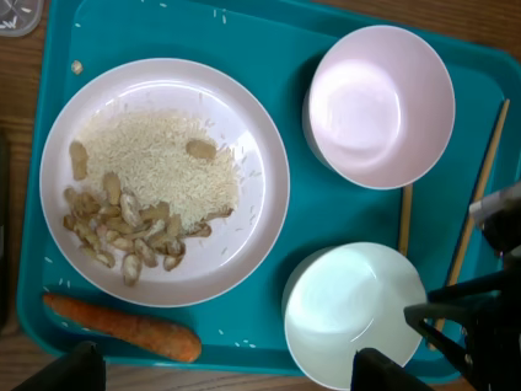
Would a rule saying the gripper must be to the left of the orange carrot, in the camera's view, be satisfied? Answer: no
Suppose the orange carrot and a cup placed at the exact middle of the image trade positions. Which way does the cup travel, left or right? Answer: left
